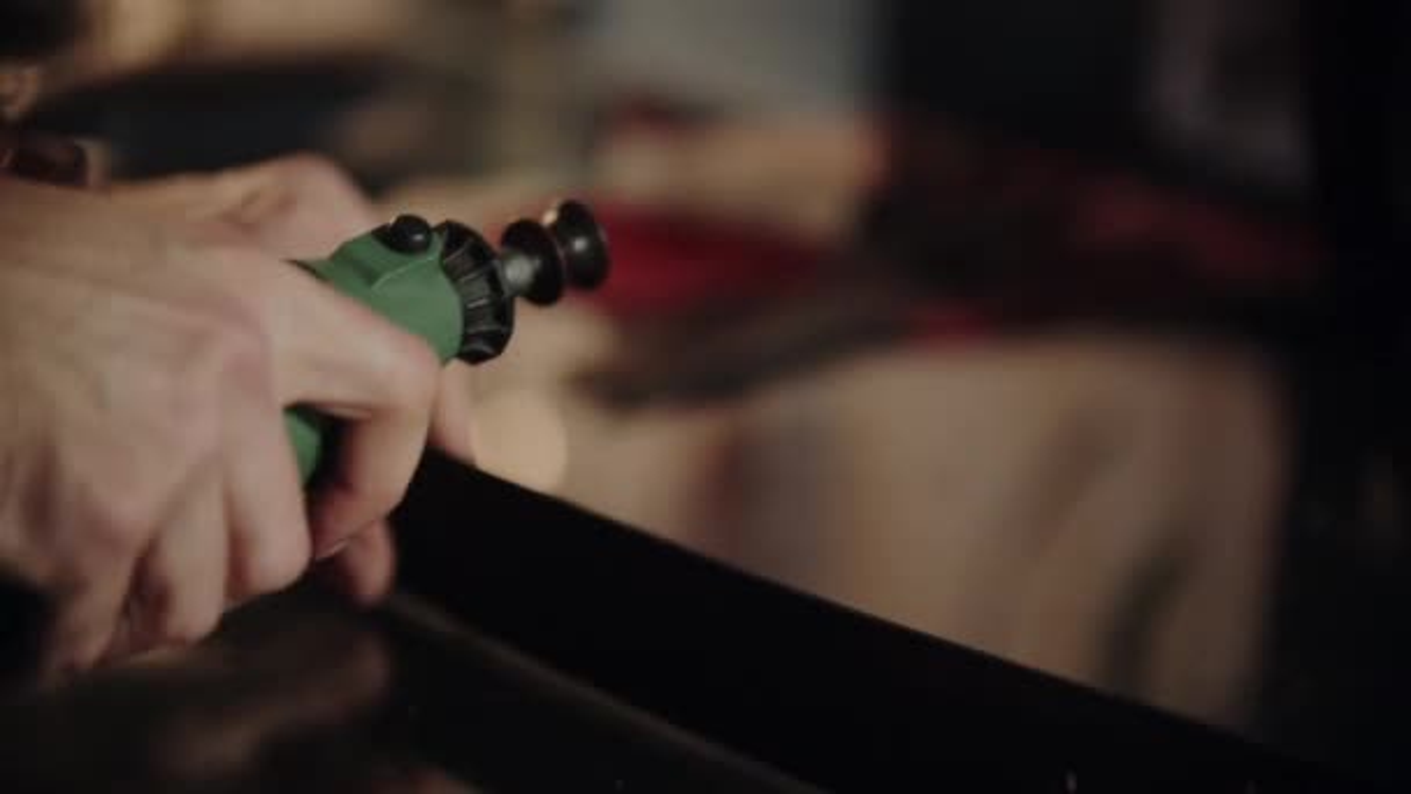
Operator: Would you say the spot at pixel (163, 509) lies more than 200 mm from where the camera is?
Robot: Yes.
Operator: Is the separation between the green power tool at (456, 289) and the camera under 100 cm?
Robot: Yes.
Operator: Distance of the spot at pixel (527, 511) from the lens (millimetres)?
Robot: 673 mm.
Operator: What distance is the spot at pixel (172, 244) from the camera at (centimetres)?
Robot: 53.8 cm.
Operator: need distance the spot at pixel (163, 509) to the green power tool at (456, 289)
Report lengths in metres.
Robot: 0.115 m.
